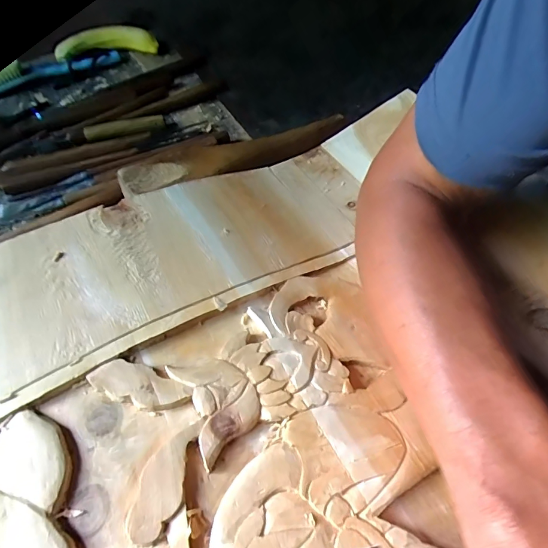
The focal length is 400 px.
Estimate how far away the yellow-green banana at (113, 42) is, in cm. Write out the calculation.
Endpoints: (54, 49), (158, 42)
Physical size ≈ 15.4 cm
Size in pixels = √((158 − 54)² + (49 − 42)²) = 104 px
Depth = focal length × physical size ÷ size in pixels = 400 × 15.4 ÷ 104 = 59.2 cm
